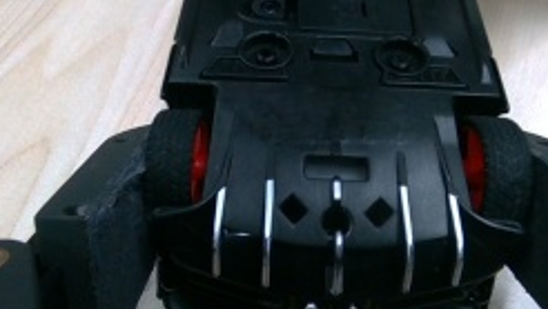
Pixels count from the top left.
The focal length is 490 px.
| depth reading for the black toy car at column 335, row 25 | 8.9cm |
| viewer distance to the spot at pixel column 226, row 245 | 7.0cm |
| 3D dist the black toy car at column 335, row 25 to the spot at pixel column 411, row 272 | 4.6cm |
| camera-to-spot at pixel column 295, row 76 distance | 8.3cm |
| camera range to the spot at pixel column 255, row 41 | 8.7cm |
